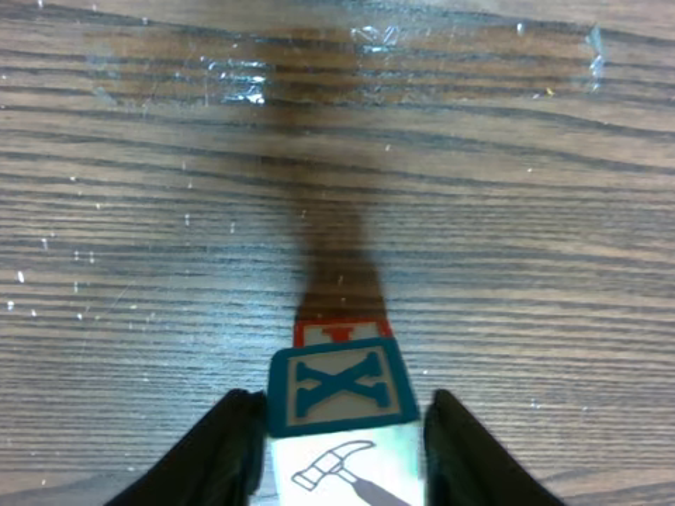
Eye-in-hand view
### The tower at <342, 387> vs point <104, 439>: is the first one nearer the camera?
yes

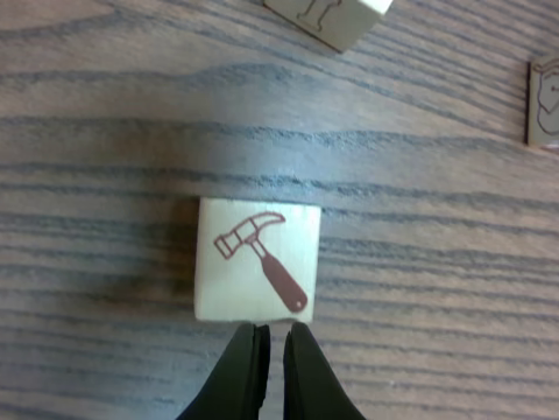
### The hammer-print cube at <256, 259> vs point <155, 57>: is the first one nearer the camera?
yes

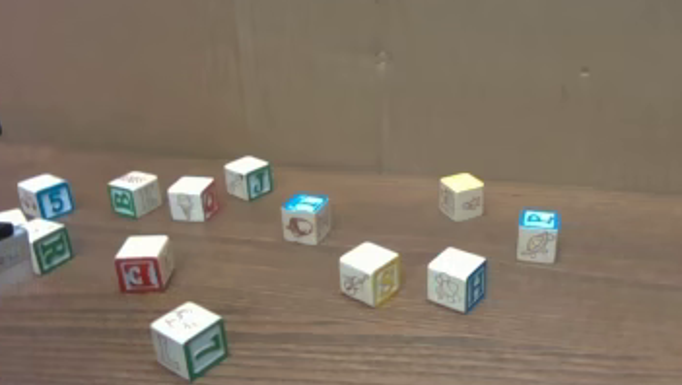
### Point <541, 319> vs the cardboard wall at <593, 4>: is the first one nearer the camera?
yes

